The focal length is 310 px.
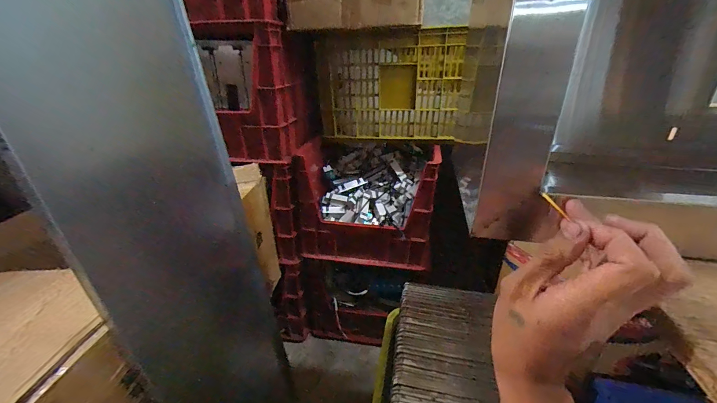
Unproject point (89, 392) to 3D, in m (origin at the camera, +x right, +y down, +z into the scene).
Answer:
(-0.323, 0.229, 0.377)

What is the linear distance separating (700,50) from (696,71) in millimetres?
27

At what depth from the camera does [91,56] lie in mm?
280

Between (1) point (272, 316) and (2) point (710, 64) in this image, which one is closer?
(2) point (710, 64)

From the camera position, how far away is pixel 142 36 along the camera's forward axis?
0.407 m

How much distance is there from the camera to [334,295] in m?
1.095

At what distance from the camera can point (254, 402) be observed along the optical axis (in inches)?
32.54

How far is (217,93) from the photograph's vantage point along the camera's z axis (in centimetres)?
81.6

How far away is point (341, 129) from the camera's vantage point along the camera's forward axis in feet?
3.395

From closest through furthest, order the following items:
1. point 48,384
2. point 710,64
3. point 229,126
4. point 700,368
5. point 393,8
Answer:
point 700,368
point 48,384
point 710,64
point 393,8
point 229,126

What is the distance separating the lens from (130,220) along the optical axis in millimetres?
566

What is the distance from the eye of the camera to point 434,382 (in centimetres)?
58.9

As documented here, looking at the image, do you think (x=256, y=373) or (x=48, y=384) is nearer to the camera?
(x=48, y=384)

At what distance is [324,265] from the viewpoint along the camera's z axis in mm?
1063

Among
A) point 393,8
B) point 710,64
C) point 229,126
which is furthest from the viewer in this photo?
point 229,126

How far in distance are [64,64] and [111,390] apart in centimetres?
39.8

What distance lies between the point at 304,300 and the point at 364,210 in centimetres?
38.3

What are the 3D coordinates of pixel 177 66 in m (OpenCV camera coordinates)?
(-0.286, -0.214, 0.497)

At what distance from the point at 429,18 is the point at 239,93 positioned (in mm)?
767

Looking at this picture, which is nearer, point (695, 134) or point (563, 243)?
point (563, 243)

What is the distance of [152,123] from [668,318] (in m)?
0.600

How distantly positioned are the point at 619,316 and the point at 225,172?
2.128ft

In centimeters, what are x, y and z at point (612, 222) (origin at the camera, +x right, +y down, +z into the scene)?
(17.9, 1.5, 22.2)
